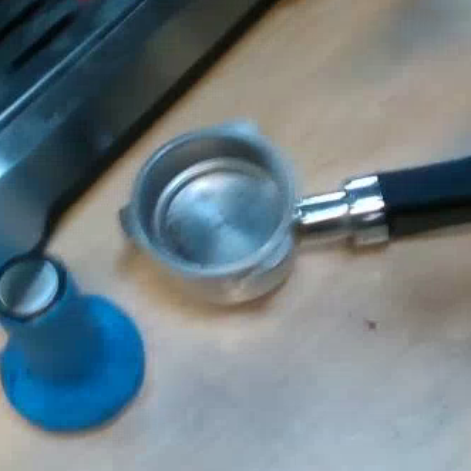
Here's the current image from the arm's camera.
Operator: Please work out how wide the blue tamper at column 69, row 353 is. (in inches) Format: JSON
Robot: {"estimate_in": 1.9}
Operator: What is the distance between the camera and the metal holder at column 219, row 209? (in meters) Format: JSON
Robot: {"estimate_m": 0.322}
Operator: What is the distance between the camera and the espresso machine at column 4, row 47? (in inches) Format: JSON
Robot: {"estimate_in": 12.8}
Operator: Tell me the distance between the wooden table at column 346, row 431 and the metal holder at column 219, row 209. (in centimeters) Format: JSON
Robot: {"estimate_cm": 9.2}
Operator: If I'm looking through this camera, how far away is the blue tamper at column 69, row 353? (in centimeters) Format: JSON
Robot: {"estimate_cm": 27.4}
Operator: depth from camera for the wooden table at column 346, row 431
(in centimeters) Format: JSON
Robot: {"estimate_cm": 29.6}
